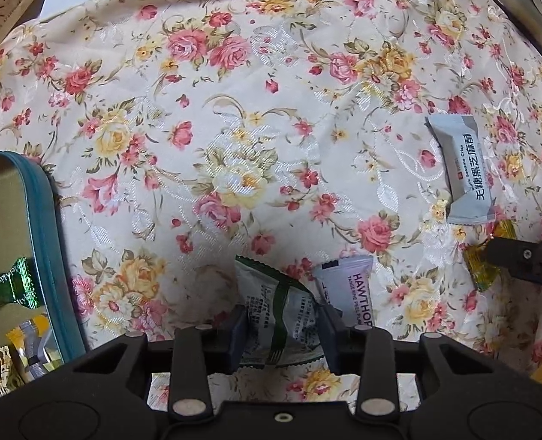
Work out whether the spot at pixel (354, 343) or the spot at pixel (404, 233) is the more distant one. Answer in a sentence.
In this photo, of the spot at pixel (354, 343) and the spot at pixel (404, 233), the more distant one is the spot at pixel (404, 233).
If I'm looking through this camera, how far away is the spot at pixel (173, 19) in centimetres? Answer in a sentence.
The distance between the lens and the spot at pixel (173, 19) is 18.8 cm.
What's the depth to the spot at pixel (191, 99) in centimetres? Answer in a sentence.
The spot at pixel (191, 99) has a depth from the camera of 18.5 cm.
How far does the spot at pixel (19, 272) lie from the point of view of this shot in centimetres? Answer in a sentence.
The camera is separated from the spot at pixel (19, 272) by 15.9 cm.
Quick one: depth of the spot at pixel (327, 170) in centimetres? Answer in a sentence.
Looking through the camera, the spot at pixel (327, 170) is about 19.1 cm away.
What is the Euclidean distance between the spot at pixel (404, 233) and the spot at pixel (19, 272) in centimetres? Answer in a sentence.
The spot at pixel (19, 272) lies at a distance from the spot at pixel (404, 233) of about 25.1 cm.
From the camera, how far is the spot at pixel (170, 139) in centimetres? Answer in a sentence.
Measured from the camera, the spot at pixel (170, 139) is 18.3 cm away.
